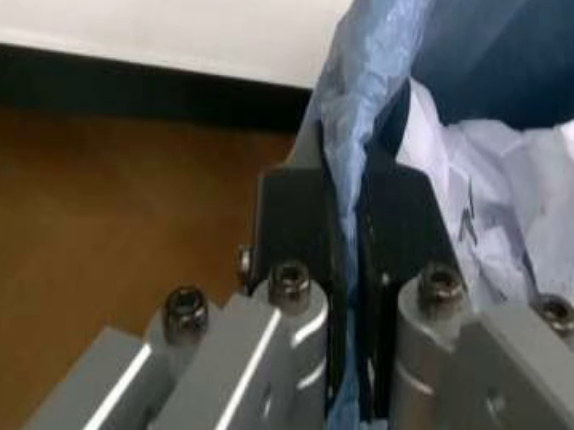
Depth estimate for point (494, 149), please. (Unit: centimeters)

16.8cm

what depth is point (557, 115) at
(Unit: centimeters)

20.3cm

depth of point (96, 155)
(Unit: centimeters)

105.7cm

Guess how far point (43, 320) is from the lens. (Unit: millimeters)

892mm

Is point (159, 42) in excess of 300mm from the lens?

no

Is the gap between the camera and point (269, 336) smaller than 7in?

yes

